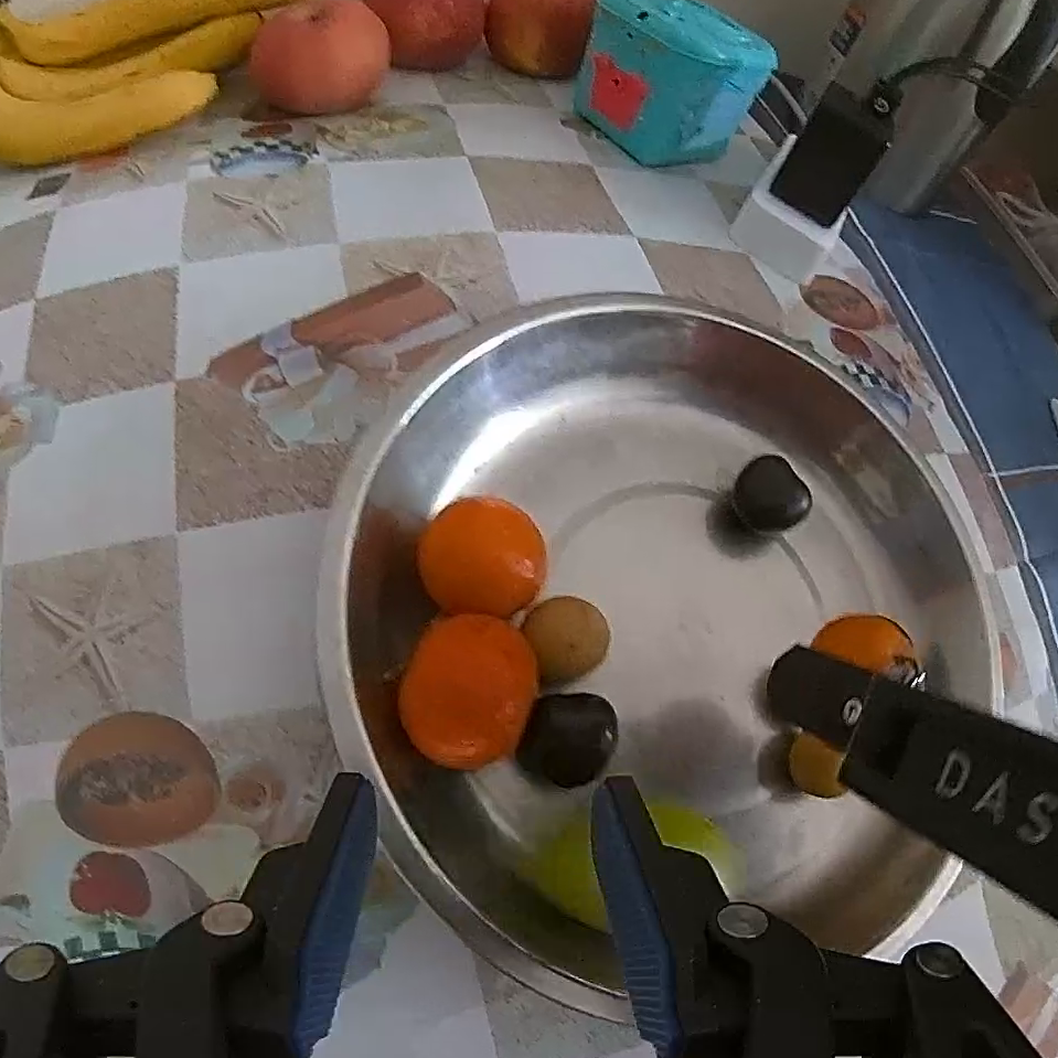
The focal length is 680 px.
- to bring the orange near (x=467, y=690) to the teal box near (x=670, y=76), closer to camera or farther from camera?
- Farther
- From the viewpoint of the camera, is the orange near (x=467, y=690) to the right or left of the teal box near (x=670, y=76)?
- Left
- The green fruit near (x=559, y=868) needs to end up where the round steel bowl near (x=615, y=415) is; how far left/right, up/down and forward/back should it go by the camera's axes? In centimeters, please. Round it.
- 3 cm to the right / 14 cm up / 6 cm forward
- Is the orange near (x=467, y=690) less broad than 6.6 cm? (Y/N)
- Y
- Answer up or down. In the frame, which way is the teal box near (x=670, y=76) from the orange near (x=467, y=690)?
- Up
